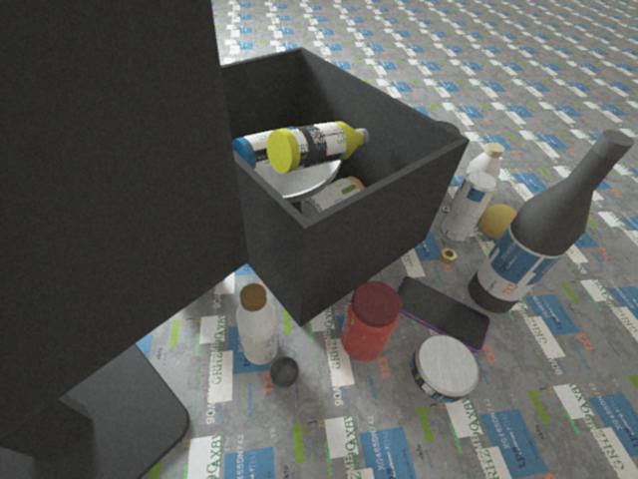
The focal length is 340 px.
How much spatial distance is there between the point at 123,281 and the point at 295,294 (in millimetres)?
216

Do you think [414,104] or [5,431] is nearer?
[5,431]

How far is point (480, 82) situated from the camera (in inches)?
45.53

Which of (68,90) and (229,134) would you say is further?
(229,134)

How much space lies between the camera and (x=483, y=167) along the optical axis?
623 millimetres

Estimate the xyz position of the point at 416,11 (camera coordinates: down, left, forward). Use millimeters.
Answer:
(-1118, -477, 1665)

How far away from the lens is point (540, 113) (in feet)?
3.39

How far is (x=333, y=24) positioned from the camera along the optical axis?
1.46m

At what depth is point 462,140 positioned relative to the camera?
1.589 feet

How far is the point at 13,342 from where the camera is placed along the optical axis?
26.3 centimetres

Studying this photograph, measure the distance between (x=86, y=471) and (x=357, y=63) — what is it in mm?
1263

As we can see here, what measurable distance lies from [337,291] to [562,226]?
30.5 centimetres

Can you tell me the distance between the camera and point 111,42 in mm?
204

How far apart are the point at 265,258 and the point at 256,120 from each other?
1.158 feet

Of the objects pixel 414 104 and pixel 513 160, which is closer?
pixel 513 160

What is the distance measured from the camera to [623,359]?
0.52 meters

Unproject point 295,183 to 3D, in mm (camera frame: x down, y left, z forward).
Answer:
(-106, 44, 640)
